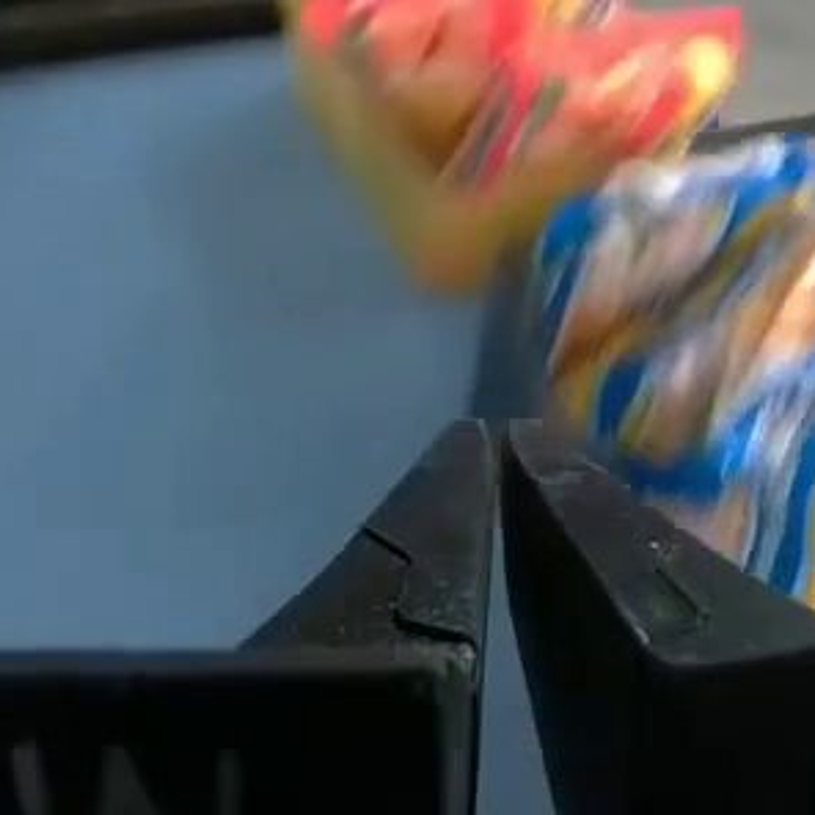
Looking at the red-and-yellow Maruchan packet seen at (607, 89), how wide is it in centimetres?
around 4.8 cm

Looking at the blue-and-yellow noodle packet seen at (648, 240), how wide is it in centimetres?
around 4.7 cm

Distance from camera: which is greater, the red-and-yellow Maruchan packet seen at (607, 89) or the blue-and-yellow noodle packet seen at (648, 240)?
the red-and-yellow Maruchan packet

